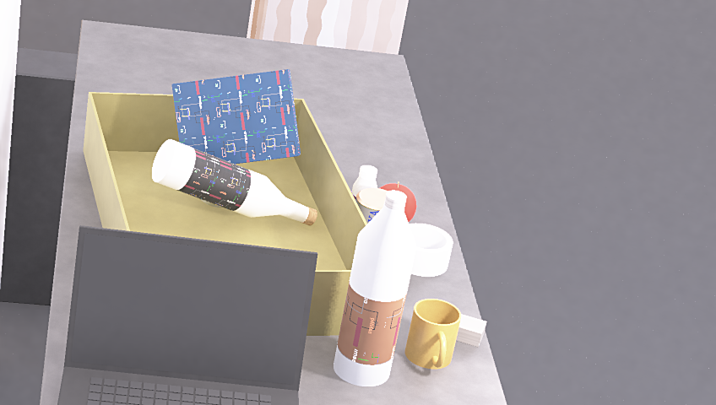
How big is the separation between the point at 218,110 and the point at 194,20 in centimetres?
314.1

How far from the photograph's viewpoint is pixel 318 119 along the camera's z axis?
10.834ft

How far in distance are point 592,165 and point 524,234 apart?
0.601 meters

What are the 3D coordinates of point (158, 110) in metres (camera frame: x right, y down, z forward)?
(-0.364, -0.168, 3.021)

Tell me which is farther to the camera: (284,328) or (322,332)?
(322,332)

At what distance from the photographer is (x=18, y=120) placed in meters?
3.968

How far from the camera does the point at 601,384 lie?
4.341 meters

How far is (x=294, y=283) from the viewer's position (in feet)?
7.970

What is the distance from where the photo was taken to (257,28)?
4704 mm

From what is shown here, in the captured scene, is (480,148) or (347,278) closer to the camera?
(347,278)

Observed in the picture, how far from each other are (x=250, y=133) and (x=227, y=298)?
0.534m

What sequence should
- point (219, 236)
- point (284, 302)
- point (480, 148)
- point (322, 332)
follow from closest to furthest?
point (284, 302) → point (322, 332) → point (219, 236) → point (480, 148)

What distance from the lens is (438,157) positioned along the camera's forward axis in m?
5.338

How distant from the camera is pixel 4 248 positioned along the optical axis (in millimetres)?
4138

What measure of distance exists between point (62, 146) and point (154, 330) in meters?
1.675

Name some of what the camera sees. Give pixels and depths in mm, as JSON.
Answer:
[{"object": "mug", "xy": [432, 333], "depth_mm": 2564}, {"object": "box", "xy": [239, 116], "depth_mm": 2889}]

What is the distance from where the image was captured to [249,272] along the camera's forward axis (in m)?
2.419

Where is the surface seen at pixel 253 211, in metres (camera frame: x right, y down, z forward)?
(-0.178, 0.015, 2.833)
